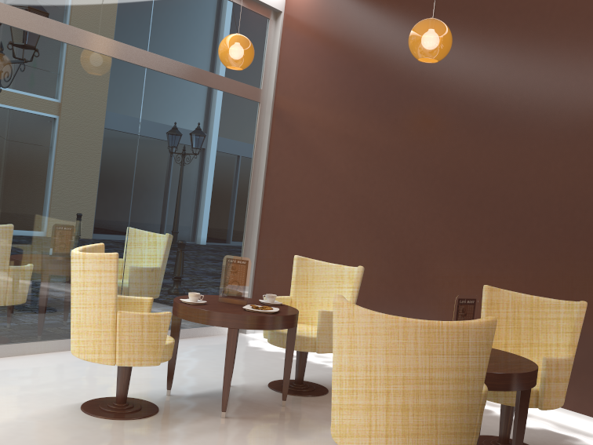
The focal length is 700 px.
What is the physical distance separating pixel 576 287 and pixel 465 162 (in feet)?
4.84

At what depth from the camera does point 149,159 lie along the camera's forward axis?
6416mm

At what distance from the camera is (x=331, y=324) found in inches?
203

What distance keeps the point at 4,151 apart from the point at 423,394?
12.8 feet

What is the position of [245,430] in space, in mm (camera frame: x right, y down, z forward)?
(-310, 1279, 4287)

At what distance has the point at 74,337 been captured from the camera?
14.0 ft

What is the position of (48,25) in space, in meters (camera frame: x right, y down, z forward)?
(-1.92, -1.52, 5.51)

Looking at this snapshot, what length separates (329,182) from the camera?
23.1 feet

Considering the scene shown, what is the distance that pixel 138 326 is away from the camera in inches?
163

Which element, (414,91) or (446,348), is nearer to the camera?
(446,348)

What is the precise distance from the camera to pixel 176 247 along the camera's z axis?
677cm

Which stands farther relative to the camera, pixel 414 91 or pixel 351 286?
pixel 414 91

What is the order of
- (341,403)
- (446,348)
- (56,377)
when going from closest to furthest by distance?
(446,348), (341,403), (56,377)

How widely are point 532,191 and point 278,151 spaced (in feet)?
9.46

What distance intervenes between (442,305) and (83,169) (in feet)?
10.8

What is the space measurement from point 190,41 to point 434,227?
2877 millimetres

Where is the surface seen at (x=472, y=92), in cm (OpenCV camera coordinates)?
(155, -115, 607)

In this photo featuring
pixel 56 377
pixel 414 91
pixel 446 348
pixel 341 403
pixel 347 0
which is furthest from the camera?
pixel 347 0

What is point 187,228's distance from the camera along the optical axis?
6858mm

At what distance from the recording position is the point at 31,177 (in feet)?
18.1

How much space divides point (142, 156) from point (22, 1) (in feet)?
5.29

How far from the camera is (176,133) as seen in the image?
21.8 ft

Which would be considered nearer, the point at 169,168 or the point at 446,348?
the point at 446,348
